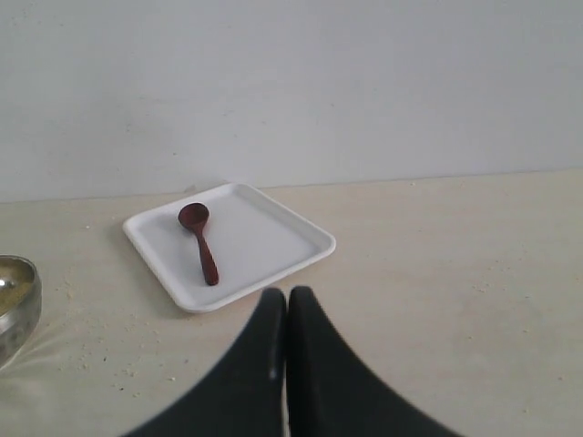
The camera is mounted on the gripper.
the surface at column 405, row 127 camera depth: 65.0 cm
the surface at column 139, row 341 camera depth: 41.8 cm
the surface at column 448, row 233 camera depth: 54.1 cm
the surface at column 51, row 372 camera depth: 39.3 cm
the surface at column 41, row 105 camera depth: 65.4 cm
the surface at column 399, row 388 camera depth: 34.8 cm
